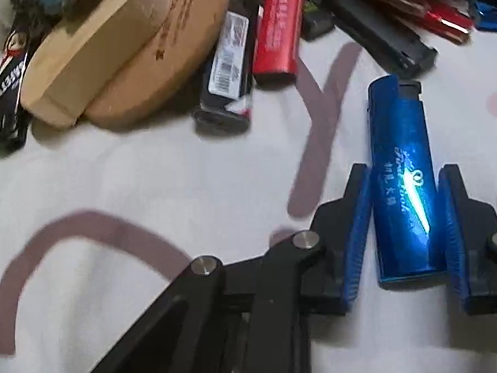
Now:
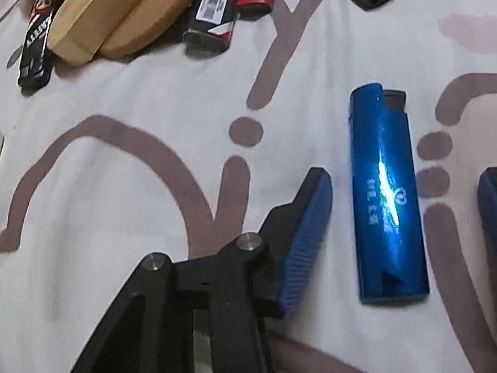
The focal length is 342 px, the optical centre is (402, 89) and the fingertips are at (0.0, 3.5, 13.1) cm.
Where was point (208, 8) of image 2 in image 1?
[221, 76]
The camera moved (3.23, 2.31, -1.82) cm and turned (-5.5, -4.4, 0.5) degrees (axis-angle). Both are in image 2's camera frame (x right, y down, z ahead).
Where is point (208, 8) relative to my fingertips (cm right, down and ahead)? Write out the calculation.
Same point in image 1: (221, 76)
Lens distortion: too large to triangulate
Depth ≈ 14.3 cm
Right of the camera ≈ -9.4 cm
Down from the camera ≈ -4.0 cm
From the fingertips = (right, down, depth) - fingertips = (-9.4, -4.0, 14.3) - (0.0, 3.5, 13.1) = (-9.4, -7.5, 1.2) cm
Would the fingertips close on that exact spot? no
